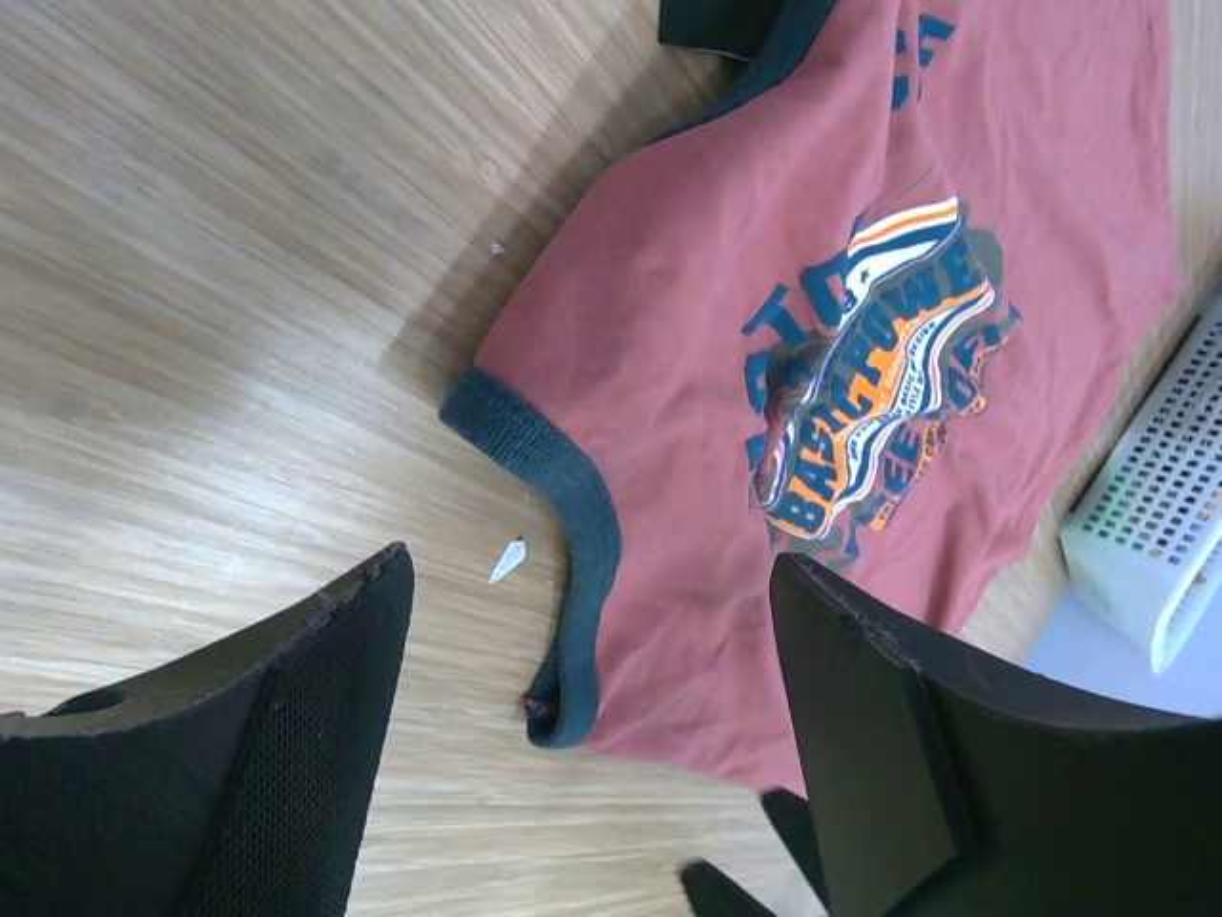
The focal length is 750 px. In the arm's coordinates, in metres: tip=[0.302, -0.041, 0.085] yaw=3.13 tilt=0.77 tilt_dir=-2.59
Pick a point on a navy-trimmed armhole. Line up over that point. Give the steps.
Navy-trimmed armhole: at (485, 411)
Spot straight below the gripper: (420, 429)
Offset right in the picture ≈ 0.007 m
Offset up in the picture ≈ 0.011 m
Picture right, in the arm's axes = (cos(yaw), sin(yaw)) = (cos(3.13), sin(3.13)) = (-1.000, 0.012)
Picture up, in the arm's axes = (-sin(yaw), cos(yaw)) = (-0.012, -1.000)
Move = offset right · picture right + offset up · picture up = 0.007 · (-1.000, 0.012) + 0.011 · (-0.012, -1.000) = (-0.007, -0.011) m
New position = tip + move = (0.302, -0.041) + (-0.007, -0.011) = (0.295, -0.052) m
Length of the move = √((-0.007)² + (-0.011)²) = 0.013 m
Already lined up (within 0.02 m)? 0.013 < 0.02, so yes
